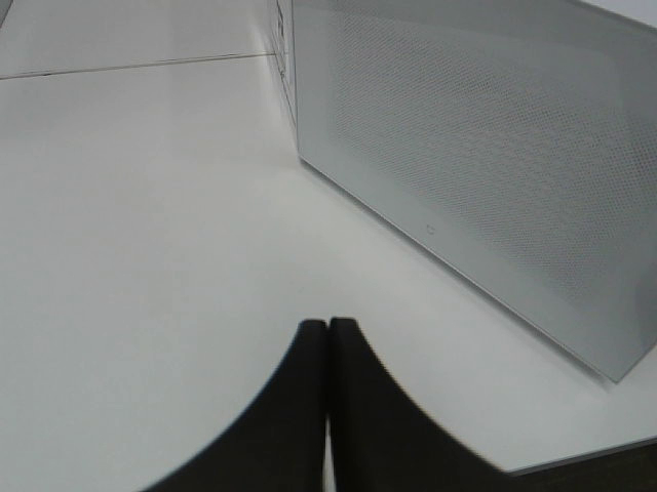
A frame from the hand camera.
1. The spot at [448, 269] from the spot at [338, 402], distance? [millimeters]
353 mm
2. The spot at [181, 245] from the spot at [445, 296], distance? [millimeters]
230 mm
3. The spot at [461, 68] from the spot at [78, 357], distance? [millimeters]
335 mm
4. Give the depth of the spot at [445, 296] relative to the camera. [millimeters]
411 mm
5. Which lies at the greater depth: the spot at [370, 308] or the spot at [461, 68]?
the spot at [370, 308]
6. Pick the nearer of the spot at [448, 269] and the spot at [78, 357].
the spot at [78, 357]
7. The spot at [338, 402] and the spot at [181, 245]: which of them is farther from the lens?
the spot at [181, 245]
